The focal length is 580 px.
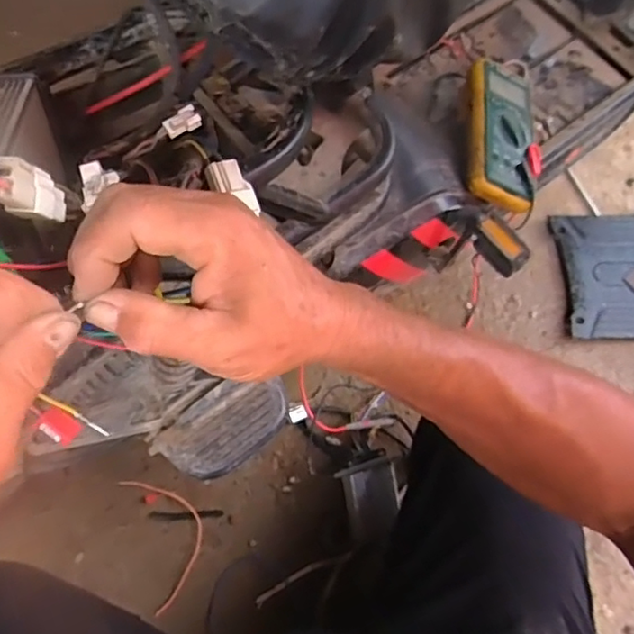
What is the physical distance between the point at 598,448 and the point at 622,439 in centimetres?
1.4

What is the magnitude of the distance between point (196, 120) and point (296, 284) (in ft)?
0.368

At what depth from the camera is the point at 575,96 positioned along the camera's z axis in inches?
31.65

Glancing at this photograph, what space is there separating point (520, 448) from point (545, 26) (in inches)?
29.91

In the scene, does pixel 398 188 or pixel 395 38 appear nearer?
pixel 395 38

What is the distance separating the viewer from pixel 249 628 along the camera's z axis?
79.2 cm

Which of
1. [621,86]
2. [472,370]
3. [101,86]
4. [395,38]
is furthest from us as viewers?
[621,86]

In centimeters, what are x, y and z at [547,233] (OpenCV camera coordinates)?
(39.0, -14.1, 99.1)

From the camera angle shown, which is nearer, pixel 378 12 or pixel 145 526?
pixel 378 12

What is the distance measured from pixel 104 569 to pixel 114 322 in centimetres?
68.2

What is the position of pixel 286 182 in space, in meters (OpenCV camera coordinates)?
(-0.026, -0.117, 0.509)

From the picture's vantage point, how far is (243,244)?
0.822 feet

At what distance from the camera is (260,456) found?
86.5 cm

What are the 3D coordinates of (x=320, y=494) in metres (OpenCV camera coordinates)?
(0.004, 0.253, 0.831)

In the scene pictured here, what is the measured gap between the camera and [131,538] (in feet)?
2.707

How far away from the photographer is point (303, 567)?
81.3 cm

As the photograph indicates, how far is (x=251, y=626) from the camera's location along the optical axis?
31.18 inches

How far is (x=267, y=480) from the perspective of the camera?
852 millimetres

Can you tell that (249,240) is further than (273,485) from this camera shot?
No

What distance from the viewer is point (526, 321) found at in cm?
95.6

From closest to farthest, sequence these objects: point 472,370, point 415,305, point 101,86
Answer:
point 472,370
point 101,86
point 415,305

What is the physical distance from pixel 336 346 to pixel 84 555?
70.1cm

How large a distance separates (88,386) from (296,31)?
1.443 ft
